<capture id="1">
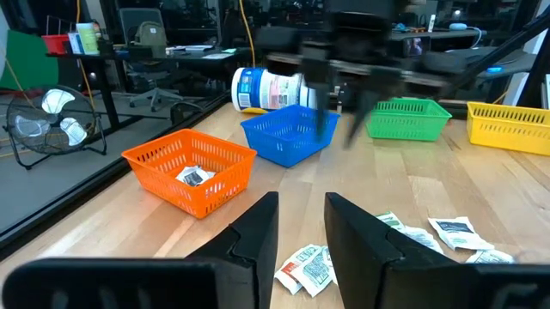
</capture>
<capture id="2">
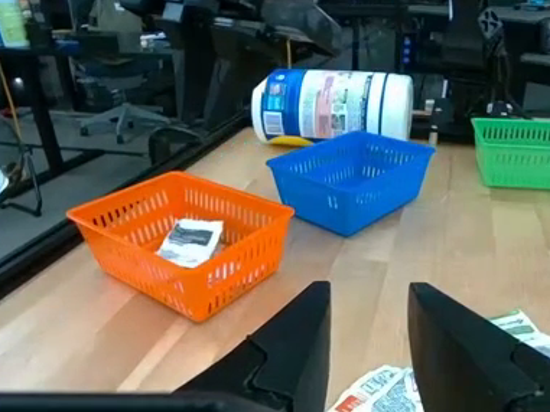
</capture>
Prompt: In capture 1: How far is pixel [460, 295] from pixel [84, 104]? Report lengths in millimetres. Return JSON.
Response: {"value_mm": 2525}

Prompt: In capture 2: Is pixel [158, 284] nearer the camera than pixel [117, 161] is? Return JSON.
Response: {"value": true}

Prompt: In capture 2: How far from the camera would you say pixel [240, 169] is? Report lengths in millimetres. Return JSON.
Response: {"value_mm": 625}

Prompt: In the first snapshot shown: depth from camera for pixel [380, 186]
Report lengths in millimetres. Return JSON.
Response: {"value_mm": 402}

